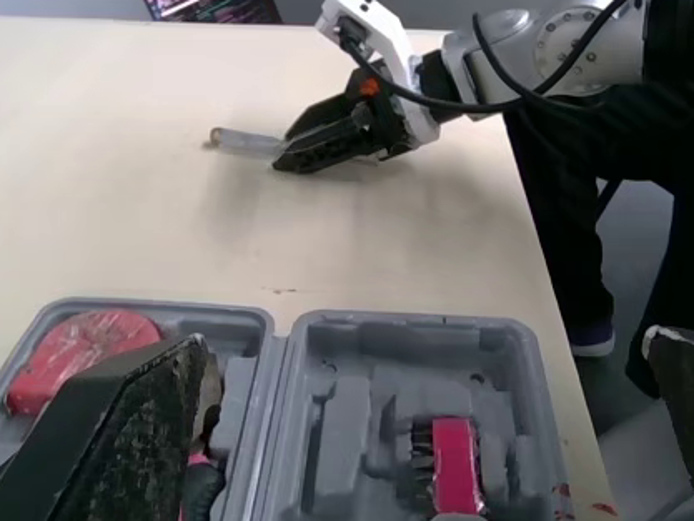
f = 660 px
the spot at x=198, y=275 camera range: 0.367m.
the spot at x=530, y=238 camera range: 0.401m.
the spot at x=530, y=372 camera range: 0.288m.
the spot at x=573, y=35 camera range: 0.364m.
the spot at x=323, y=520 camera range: 0.237m.
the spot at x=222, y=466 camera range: 0.256m.
